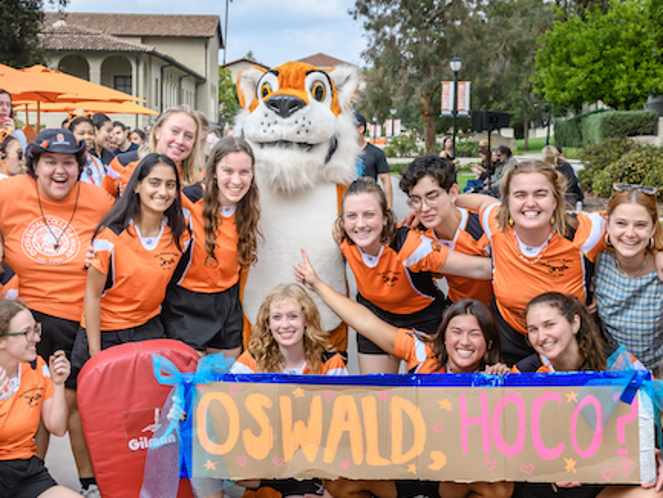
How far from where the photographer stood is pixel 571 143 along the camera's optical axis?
1691 inches

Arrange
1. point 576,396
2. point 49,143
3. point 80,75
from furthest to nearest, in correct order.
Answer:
point 80,75 > point 49,143 > point 576,396

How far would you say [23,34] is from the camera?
31.5 metres

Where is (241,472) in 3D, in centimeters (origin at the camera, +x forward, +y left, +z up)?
(377, 36, -90)

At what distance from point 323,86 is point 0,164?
2795mm

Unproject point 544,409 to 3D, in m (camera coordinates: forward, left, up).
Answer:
(3.71, -0.83, -0.63)

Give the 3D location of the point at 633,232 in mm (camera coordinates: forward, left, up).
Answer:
(3933, -1224, 65)

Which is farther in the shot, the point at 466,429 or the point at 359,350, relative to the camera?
the point at 359,350

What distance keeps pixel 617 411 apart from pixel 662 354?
483 mm

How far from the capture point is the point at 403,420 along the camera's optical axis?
3762mm

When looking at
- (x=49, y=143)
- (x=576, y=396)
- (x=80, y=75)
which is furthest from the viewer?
(x=80, y=75)

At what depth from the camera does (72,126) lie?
8959 mm

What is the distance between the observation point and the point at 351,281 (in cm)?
491

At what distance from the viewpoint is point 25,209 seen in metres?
4.45

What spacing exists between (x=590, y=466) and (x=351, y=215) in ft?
4.96

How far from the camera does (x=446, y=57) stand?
169ft

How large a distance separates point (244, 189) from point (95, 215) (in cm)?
77

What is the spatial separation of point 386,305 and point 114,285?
1300mm

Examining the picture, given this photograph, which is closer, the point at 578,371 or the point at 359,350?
the point at 578,371

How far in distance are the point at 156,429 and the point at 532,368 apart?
5.27 ft

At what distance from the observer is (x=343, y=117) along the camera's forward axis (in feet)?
16.7

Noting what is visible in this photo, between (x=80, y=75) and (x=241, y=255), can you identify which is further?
(x=80, y=75)

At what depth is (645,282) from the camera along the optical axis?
403 centimetres
